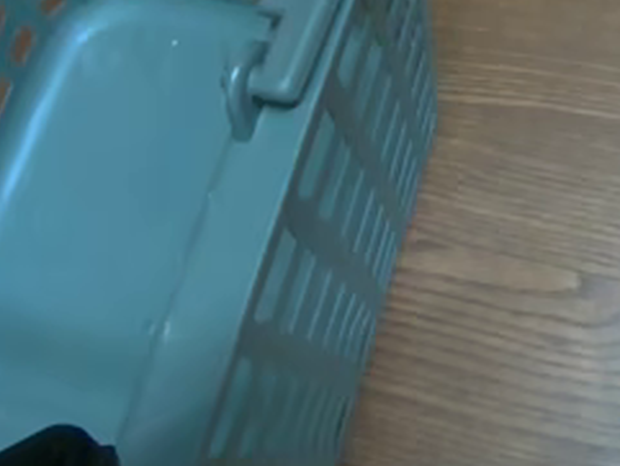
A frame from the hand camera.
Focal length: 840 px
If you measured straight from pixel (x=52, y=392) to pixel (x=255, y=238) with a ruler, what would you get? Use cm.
About 32.3 cm.
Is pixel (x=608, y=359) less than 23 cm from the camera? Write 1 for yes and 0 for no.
0
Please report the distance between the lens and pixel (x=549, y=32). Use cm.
About 45.7 cm.
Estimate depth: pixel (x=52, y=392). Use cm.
About 46.3 cm.
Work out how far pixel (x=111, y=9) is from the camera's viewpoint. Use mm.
About 514 mm.
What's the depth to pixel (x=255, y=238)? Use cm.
About 17.1 cm.
